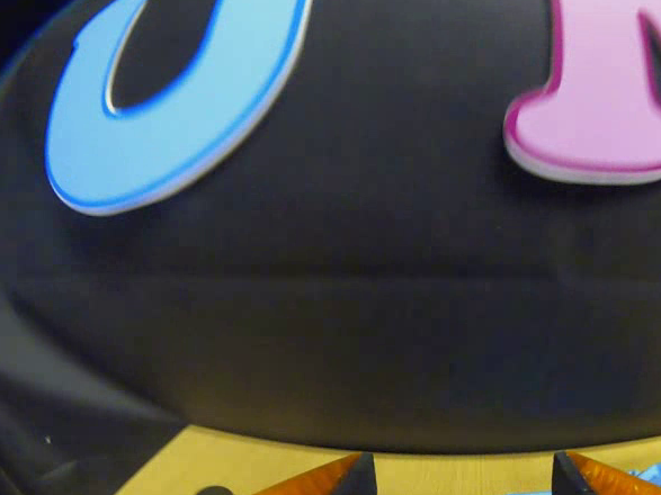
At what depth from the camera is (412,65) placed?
0.590 ft

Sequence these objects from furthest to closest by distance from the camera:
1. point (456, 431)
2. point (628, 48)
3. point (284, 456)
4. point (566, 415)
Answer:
point (284, 456), point (456, 431), point (566, 415), point (628, 48)

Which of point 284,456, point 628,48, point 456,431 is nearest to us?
point 628,48

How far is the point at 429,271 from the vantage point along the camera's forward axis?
210 millimetres

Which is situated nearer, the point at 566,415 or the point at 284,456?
the point at 566,415

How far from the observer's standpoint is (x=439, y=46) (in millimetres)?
173

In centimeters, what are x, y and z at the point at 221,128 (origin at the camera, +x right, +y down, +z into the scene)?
(-7.6, -8.4, 21.3)

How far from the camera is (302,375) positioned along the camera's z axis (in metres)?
0.280

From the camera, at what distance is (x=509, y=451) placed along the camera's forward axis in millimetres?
272

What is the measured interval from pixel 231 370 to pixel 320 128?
0.771ft

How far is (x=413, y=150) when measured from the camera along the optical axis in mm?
191

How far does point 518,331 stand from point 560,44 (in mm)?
211

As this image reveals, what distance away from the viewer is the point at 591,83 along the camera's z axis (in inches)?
5.84

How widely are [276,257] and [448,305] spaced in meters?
0.116

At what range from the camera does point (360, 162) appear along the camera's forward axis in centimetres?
20.2

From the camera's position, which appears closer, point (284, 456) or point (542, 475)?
point (542, 475)

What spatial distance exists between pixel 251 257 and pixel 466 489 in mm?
299

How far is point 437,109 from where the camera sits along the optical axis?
18.2 cm

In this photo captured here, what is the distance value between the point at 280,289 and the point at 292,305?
0.015m

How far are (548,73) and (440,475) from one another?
392 millimetres

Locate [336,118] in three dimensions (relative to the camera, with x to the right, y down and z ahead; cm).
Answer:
(-0.3, -8.3, 19.9)

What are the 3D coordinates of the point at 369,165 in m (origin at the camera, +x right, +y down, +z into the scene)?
(0.019, -0.052, 0.201)

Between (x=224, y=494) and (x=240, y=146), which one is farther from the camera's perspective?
(x=224, y=494)
